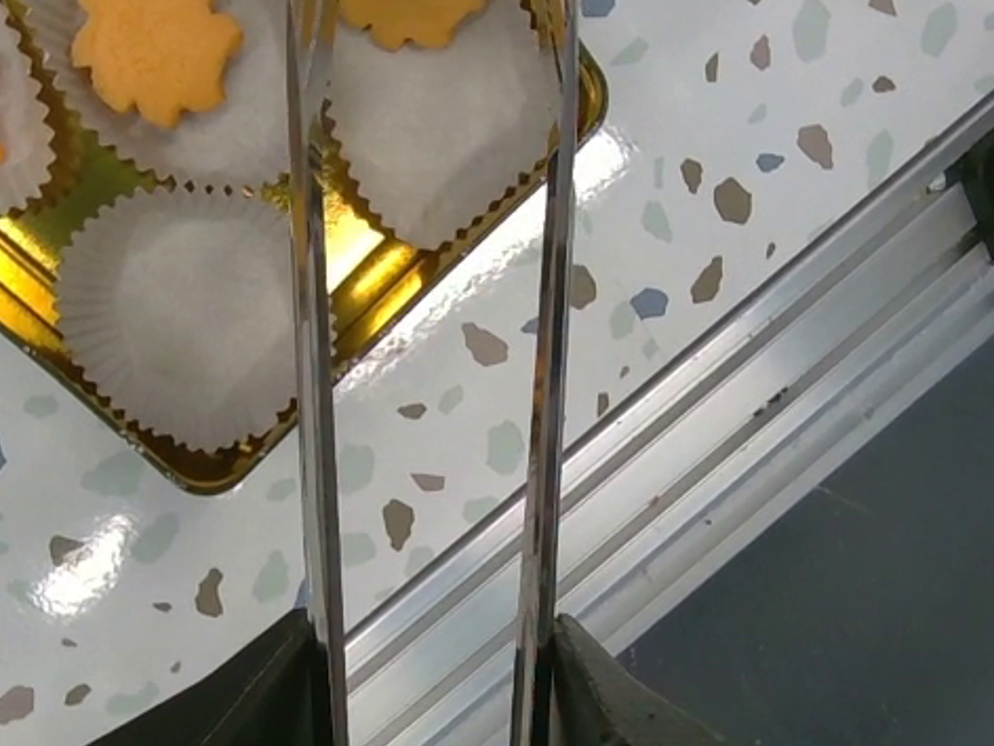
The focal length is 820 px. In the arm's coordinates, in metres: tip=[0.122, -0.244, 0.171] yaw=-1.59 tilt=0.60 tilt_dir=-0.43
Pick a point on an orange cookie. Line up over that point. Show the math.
Orange cookie: pixel (152, 45)
Going straight down, the gripper lands at: (331, 434)
Gap right in the image ≈ -0.047 m
Gap up in the image ≈ 0.117 m
Image right, in the arm's axes = (cos(yaw), sin(yaw)) = (cos(-1.59), sin(-1.59)) = (-0.019, -1.000)
Image up, in the arm's axes = (-sin(yaw), cos(yaw)) = (1.000, -0.019)
Move = gap right × image right + gap up × image up = -0.047 × (-0.019, -1.000) + 0.117 × (1.000, -0.019) = (0.118, 0.045) m
New position = tip + move = (0.122, -0.244) + (0.118, 0.045) = (0.240, -0.199) m
Distance to move = √(0.118² + 0.045²) = 0.126 m
Lined up before the move (within 0.02 m)? 0.126 ≥ 0.02, so no
